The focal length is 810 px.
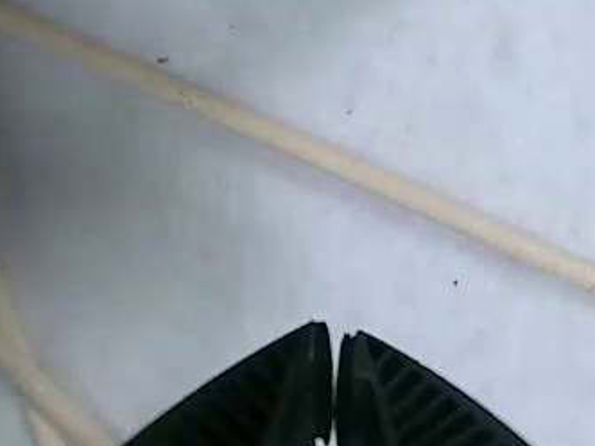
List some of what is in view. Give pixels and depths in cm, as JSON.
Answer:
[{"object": "single chopstick", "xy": [300, 145], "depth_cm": 17.1}]

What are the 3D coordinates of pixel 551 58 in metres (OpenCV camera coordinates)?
(0.052, -0.034, 0.164)

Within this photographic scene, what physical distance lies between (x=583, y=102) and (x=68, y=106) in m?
0.108

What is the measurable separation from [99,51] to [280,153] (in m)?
0.044

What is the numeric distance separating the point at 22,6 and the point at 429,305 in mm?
106

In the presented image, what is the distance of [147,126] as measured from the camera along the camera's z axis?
0.580 feet

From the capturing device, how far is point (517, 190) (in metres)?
0.165

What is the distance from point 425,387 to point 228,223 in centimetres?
7.3

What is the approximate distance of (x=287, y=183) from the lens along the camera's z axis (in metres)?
0.172

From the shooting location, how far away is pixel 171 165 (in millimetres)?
176

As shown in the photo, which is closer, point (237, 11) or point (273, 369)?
point (273, 369)

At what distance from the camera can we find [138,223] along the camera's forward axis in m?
0.177

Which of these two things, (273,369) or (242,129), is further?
(242,129)

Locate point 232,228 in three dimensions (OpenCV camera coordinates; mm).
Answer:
(-14, 1, 174)

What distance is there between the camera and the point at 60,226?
0.591 ft

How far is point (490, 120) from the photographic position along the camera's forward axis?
166mm

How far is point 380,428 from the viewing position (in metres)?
0.107
